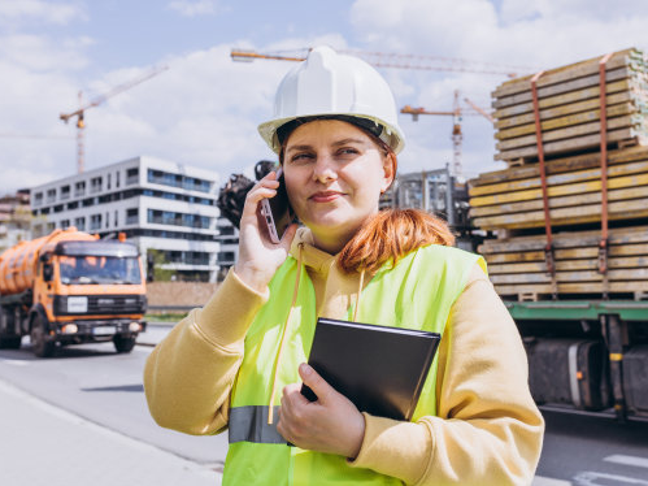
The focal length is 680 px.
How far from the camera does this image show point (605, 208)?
6734 mm

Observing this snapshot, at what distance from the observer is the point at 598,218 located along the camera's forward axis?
272 inches

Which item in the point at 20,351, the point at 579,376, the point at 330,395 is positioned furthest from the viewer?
the point at 20,351

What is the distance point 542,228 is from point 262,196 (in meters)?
6.60

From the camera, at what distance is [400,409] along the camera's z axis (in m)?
1.40

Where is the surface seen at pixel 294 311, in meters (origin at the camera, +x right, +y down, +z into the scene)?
(-0.07, 0.17, 1.66)

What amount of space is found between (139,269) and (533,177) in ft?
38.5

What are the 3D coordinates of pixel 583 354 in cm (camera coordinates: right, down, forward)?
(257, 110, 674)

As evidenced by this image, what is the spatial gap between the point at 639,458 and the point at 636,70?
3.75 m

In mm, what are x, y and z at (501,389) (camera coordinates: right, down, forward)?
(357, 293, 1370)

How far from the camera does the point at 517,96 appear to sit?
7.77 m

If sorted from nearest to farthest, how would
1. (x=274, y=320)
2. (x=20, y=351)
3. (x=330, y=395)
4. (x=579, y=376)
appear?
1. (x=330, y=395)
2. (x=274, y=320)
3. (x=579, y=376)
4. (x=20, y=351)

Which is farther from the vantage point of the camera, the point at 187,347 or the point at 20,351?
the point at 20,351

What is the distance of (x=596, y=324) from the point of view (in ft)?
22.7

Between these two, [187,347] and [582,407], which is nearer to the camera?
[187,347]

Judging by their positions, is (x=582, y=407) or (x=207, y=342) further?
(x=582, y=407)

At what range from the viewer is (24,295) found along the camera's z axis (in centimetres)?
1751

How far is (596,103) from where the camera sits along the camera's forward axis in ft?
23.0

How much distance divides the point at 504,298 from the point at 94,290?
36.2 ft

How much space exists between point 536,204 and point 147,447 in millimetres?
4810

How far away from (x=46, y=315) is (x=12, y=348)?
438 centimetres

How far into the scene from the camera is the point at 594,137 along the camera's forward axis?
6968 mm

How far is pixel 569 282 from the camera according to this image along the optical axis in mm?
7080
